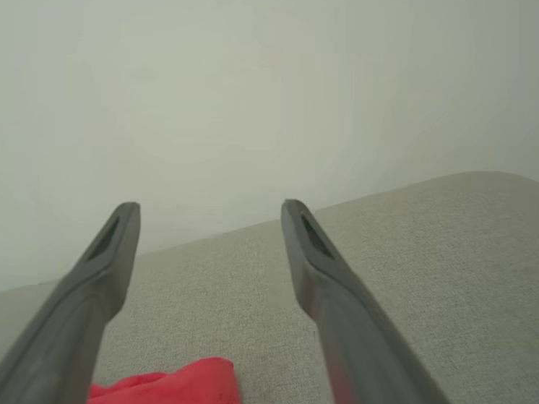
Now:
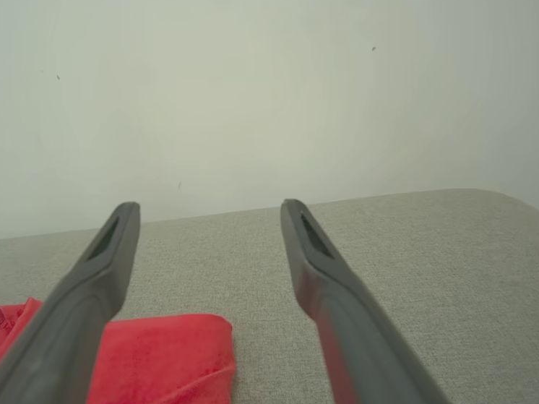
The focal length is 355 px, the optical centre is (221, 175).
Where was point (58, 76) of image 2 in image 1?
[41, 120]
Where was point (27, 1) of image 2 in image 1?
[0, 51]
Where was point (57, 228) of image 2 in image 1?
[62, 270]
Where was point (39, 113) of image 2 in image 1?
[28, 159]
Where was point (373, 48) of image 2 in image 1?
[349, 44]
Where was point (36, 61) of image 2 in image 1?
[18, 108]
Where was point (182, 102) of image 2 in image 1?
[168, 127]
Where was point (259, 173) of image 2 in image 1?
[255, 186]
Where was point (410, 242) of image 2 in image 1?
[414, 240]
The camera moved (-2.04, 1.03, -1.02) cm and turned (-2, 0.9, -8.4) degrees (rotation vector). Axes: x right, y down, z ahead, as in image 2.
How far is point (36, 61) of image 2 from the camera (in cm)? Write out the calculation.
Same point in image 1: (18, 108)
Lens distortion: small
Corrected for the turn = (18, 108) rotated by (2, -0.9, 8.4) degrees = (22, 64)
Shift in x = 22 − 36 = -14 px
Pixels from centre = 22 − 221 = -199 px
Depth = (focal length × move right − pixels from centre × move ahead) / shift = (355 × (-2.04) − (-199) × (-1.02)) / (-14) = (-724.2 − 202.98) / (-14) = -927.18 / (-14) = 66.2 cm
